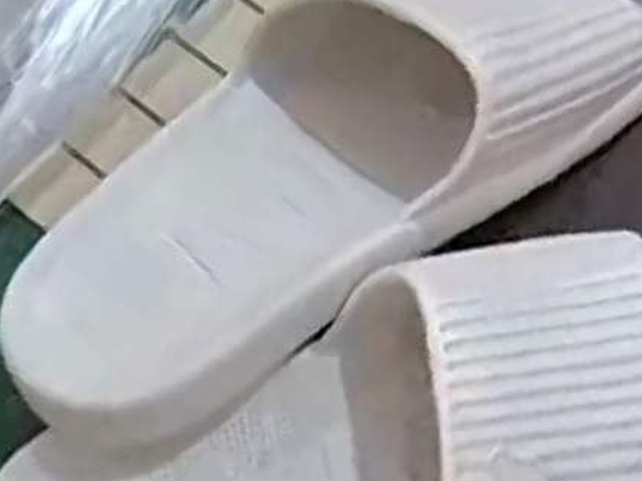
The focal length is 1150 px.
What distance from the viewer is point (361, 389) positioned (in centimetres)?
38.5

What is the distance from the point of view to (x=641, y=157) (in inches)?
18.15

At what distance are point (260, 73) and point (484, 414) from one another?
162mm

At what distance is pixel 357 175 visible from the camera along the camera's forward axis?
1.340 ft

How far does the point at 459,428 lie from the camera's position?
32.9cm

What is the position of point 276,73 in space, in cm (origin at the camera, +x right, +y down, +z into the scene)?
(-1.5, -6.0, 42.7)

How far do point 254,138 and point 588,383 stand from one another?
0.150m

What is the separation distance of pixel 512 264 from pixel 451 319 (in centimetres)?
3.5

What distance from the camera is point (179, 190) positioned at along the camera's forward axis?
1.347ft

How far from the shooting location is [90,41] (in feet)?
1.536

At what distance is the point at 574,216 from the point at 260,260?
158mm

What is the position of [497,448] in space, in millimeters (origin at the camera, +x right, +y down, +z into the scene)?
(51, 61, 331)

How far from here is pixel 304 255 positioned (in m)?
0.394

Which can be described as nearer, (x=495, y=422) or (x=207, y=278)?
(x=495, y=422)

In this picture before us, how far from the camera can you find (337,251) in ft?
1.282

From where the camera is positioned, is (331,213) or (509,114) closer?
(509,114)

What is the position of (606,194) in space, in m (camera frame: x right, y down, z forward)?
(0.120, -0.019, 0.476)

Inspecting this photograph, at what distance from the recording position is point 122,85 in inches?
18.54

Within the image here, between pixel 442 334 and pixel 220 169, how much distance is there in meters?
0.116

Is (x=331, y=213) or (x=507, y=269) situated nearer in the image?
(x=507, y=269)

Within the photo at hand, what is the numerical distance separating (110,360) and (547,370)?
141 millimetres
